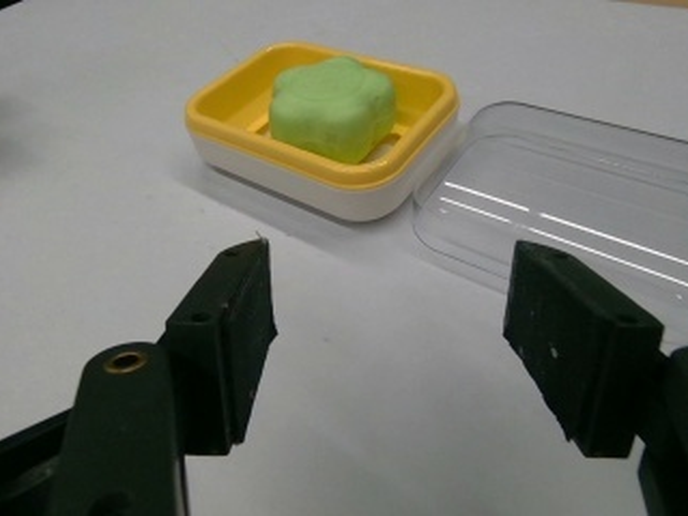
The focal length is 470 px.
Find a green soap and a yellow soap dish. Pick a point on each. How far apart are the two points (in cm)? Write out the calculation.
Green soap: pixel (332, 102), depth ≈ 21.8 cm
Yellow soap dish: pixel (357, 190), depth ≈ 20.1 cm
Gap in the image plane ≈ 4.5 cm
Depth gap = 21.8 - 20.1 = 1.7 cm
Total distance = √(gap in the image plane² + depth gap²) = √(4.5² + 1.7²) = 4.8 cm
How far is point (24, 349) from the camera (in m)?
0.20
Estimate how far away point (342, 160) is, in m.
0.23
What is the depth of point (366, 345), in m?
0.18
